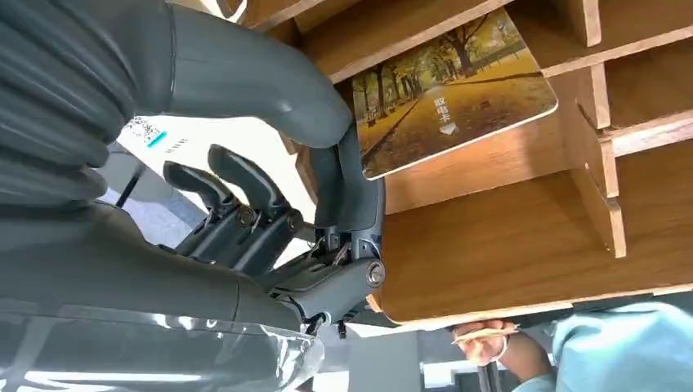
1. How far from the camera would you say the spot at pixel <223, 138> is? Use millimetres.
About 250 mm
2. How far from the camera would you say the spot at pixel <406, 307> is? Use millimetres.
About 172 mm
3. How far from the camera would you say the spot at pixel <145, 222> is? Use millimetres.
About 1679 mm
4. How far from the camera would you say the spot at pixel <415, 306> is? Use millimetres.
About 170 mm
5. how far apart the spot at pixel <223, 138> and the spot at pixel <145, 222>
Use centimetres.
About 168.2 cm
